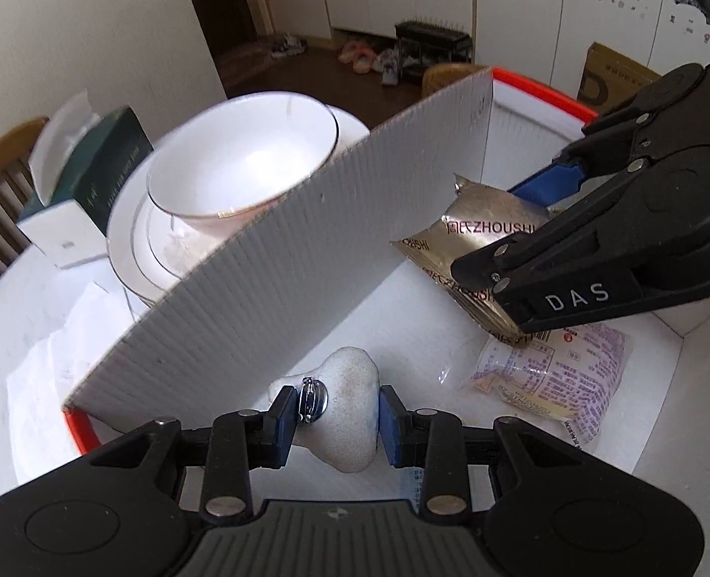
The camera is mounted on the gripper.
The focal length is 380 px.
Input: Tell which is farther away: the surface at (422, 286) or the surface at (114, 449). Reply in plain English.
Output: I think the surface at (422, 286).
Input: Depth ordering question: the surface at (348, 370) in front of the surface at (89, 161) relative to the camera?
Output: Yes.
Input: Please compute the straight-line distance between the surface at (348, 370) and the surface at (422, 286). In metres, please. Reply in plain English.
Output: The distance is about 0.105 metres.
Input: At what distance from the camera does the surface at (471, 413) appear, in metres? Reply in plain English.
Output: Around 0.190 metres.
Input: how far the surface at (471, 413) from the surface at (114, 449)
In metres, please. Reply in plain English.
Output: The distance is about 0.173 metres.
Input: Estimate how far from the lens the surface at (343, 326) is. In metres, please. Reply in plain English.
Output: It's about 0.225 metres away.
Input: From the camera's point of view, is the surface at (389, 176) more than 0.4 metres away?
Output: No.
